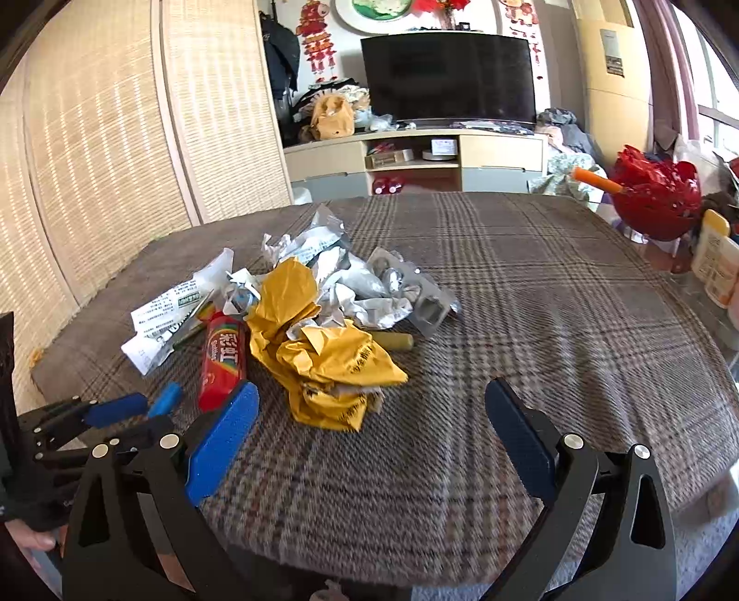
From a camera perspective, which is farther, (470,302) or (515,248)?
(515,248)

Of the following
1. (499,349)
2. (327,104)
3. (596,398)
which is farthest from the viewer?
(327,104)

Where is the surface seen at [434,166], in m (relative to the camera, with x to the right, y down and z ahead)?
(0.341, -0.721, 1.335)

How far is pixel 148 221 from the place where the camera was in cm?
60.4

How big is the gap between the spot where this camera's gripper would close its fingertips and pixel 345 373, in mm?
14

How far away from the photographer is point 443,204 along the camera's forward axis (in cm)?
42.8

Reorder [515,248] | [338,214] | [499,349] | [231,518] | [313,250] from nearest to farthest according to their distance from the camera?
[231,518]
[499,349]
[313,250]
[515,248]
[338,214]

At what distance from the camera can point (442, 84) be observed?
1303 millimetres

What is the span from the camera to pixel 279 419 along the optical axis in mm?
159

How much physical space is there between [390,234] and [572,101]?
6.495 feet

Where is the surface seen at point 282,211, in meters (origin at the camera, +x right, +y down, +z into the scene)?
(-0.170, -0.183, 0.521)

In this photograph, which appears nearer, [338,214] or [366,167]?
[338,214]

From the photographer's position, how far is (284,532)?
0.332ft

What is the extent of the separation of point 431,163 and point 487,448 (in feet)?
4.921

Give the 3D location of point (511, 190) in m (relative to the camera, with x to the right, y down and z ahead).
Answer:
(0.756, -0.602, 1.285)

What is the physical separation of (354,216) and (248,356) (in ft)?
0.961

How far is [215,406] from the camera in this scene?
15.0cm

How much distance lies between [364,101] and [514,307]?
170.9 centimetres

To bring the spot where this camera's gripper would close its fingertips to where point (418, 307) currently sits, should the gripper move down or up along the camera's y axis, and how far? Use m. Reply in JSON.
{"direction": "up", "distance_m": 0.035}

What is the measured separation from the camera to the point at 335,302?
0.686 feet

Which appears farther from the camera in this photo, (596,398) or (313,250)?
(313,250)

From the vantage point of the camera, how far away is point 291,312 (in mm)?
146

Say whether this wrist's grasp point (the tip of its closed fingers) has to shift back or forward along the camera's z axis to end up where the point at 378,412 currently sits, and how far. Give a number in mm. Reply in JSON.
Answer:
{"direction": "forward", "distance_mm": 26}

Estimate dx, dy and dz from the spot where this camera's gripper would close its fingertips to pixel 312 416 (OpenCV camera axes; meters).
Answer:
(-0.031, 0.023, 0.013)

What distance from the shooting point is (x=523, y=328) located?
7.47 inches

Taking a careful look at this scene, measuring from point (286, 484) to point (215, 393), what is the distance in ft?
0.229

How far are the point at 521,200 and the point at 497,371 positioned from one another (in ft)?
1.253
